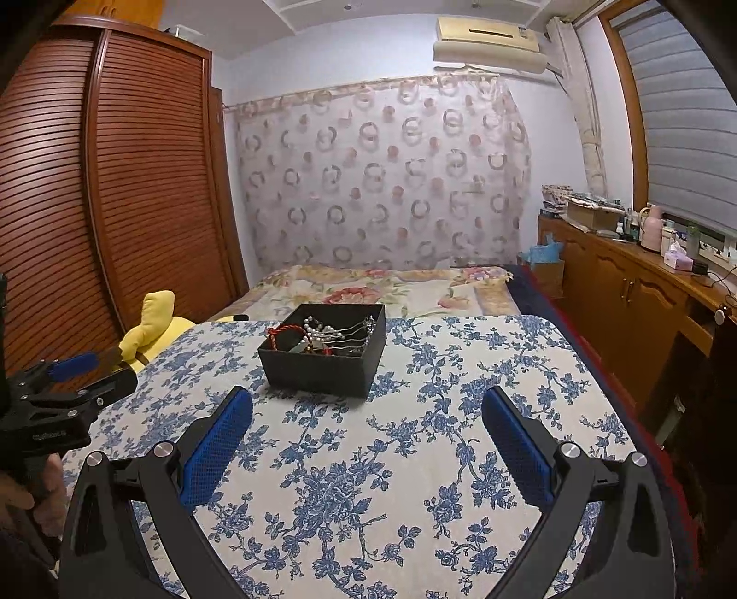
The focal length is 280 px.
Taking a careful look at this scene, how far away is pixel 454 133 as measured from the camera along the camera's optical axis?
1.728m

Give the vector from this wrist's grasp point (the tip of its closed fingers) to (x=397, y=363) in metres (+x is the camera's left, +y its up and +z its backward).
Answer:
(-0.038, -0.031, -0.230)

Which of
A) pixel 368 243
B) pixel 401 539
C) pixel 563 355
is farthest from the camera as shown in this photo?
pixel 368 243

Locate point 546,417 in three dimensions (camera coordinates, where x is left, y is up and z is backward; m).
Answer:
(-0.187, -0.111, -0.237)

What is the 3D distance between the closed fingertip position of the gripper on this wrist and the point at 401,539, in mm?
136

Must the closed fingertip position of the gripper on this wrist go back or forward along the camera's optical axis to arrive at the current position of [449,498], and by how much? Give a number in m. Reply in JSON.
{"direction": "forward", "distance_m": 0.055}

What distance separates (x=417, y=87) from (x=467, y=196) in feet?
3.097

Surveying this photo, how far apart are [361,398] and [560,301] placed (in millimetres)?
1866

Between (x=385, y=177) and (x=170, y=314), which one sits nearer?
(x=170, y=314)

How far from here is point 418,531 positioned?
16.2cm

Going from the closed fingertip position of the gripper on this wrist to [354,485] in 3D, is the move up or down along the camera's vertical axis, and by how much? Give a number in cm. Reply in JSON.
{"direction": "down", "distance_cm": 11.1}

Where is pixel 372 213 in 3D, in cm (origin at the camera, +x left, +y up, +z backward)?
(-4.5, 74.7, -208.6)

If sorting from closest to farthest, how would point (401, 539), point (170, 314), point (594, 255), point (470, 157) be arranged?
point (401, 539)
point (170, 314)
point (594, 255)
point (470, 157)

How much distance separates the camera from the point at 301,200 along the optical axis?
2.104 m

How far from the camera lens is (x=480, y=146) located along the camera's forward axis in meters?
1.728

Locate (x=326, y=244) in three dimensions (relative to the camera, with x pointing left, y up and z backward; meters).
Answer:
(0.328, 0.532, -2.239)

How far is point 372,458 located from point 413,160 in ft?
6.856

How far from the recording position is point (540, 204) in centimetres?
184.8

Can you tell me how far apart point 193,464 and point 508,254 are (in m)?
2.343

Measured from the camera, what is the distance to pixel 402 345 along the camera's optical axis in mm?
397

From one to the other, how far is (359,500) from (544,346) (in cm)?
31.7

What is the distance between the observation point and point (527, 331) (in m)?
0.388

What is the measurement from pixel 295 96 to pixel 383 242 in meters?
1.427

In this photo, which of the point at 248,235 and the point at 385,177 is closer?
the point at 385,177

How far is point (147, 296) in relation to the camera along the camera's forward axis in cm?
59.5

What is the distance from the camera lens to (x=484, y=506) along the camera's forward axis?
17.1cm
